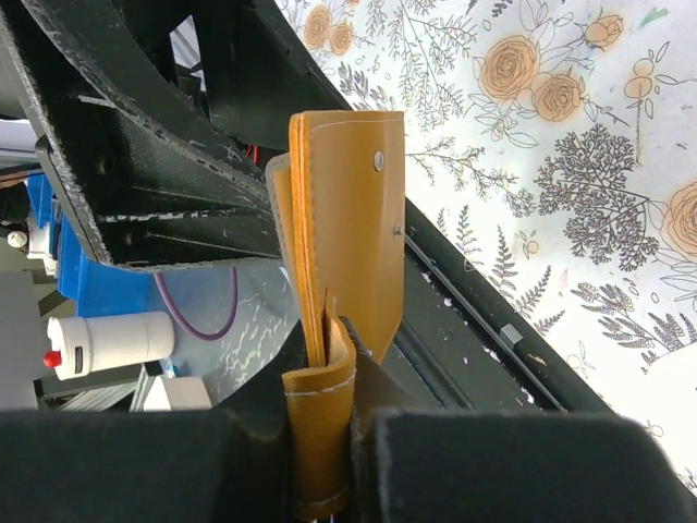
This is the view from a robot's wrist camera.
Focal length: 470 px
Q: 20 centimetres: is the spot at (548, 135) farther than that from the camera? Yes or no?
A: yes
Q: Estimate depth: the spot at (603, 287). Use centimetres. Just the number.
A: 27.2
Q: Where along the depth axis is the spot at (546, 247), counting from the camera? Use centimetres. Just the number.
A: 29.6
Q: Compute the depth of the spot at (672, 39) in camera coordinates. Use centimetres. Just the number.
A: 24.4
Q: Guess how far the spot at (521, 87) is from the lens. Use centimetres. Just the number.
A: 30.3
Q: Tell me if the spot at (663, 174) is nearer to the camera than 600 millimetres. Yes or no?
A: yes
